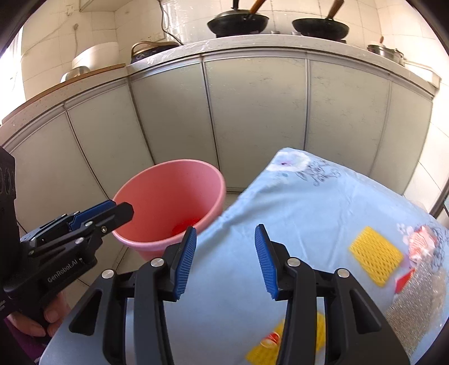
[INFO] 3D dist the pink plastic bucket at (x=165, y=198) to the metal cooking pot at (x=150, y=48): 822 mm
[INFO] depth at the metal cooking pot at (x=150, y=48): 634 mm
